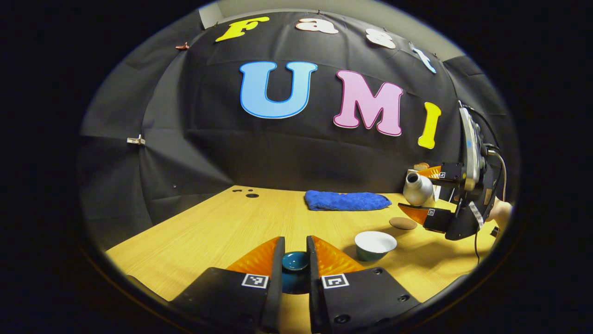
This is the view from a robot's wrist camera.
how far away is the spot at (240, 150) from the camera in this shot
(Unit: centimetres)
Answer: approx. 63.0 cm
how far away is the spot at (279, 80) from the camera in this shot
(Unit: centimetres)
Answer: approx. 52.9 cm
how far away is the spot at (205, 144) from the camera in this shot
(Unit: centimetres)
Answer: approx. 59.1 cm
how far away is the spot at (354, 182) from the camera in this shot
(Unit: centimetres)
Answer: approx. 68.9 cm
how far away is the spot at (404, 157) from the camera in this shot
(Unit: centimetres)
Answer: approx. 64.8 cm
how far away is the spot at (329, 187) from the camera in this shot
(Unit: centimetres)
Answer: approx. 69.9 cm
